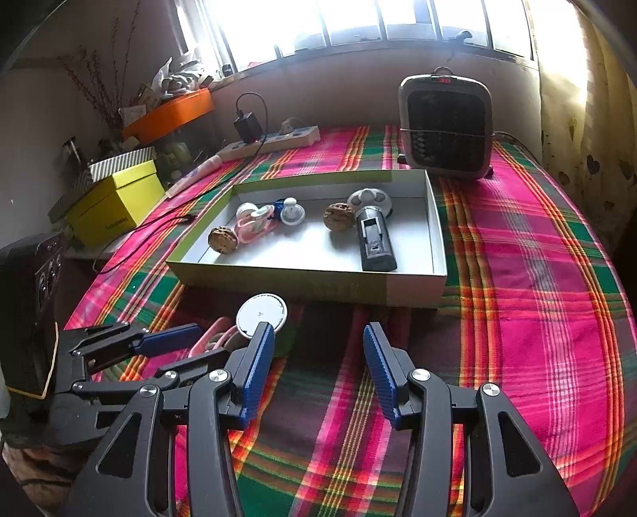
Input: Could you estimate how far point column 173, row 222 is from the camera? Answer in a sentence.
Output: Point column 173, row 222 sits about 36.2 cm away.
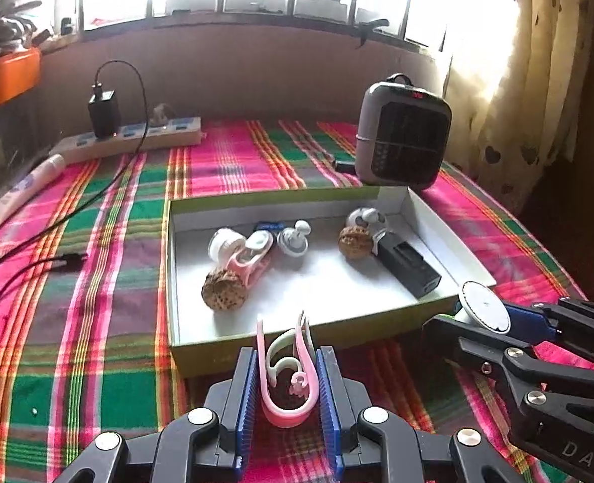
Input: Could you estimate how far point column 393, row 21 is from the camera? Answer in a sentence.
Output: Point column 393, row 21 sits about 58.0 cm away.
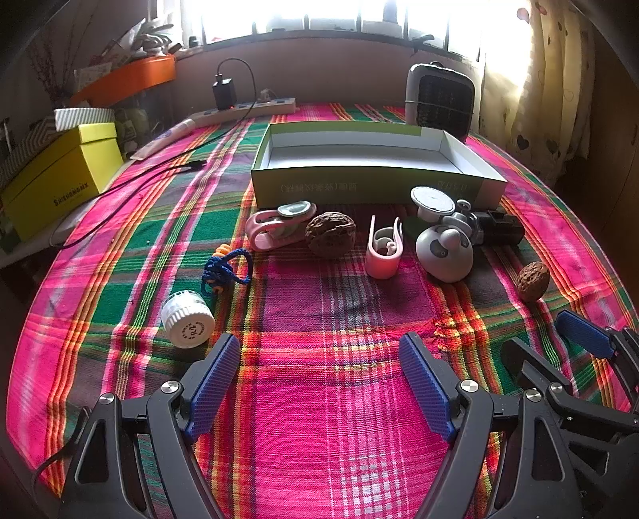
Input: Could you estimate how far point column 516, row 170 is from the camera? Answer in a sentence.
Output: Point column 516, row 170 sits about 30.4 cm away.
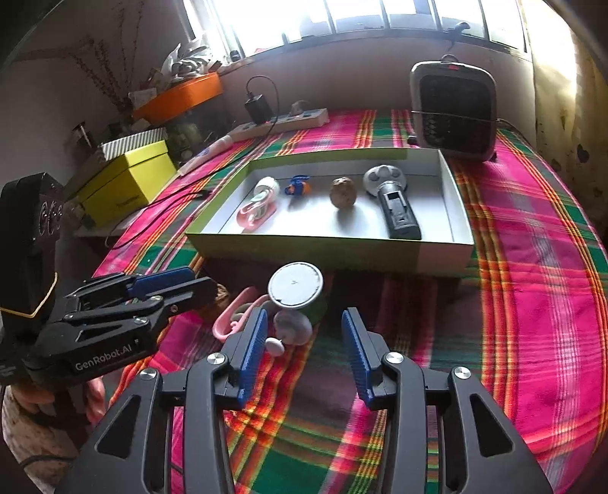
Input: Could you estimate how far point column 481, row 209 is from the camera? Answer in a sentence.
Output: Point column 481, row 209 sits about 17.9 cm away.
